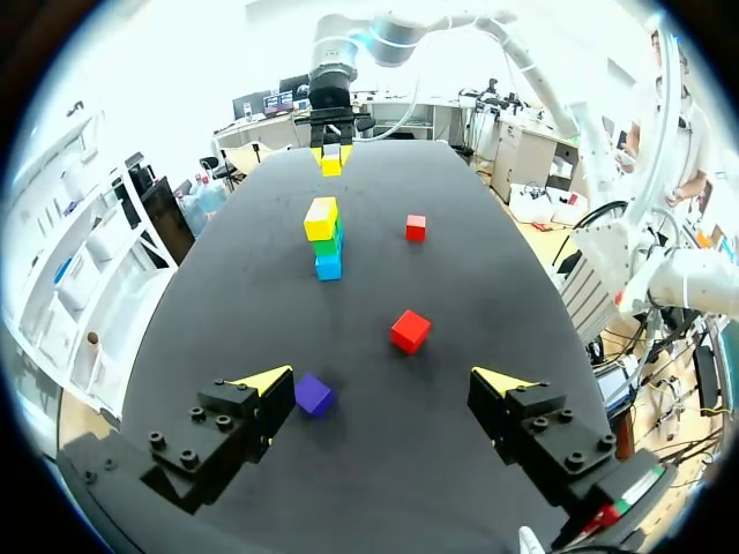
**Question:** Which is the more distant of the yellow cube located at (321, 214) and the purple cube located at (314, 397)?
**Answer:** yellow cube

**Question:** What's the z-distance of the red cube located at (411, 329) from the camera? Give it in m.
**Answer:** 0.25

**Question:** What's the minimum gripper opening that fits around the red cube located at (411, 329)? Give it in m.
**Answer:** 0.04

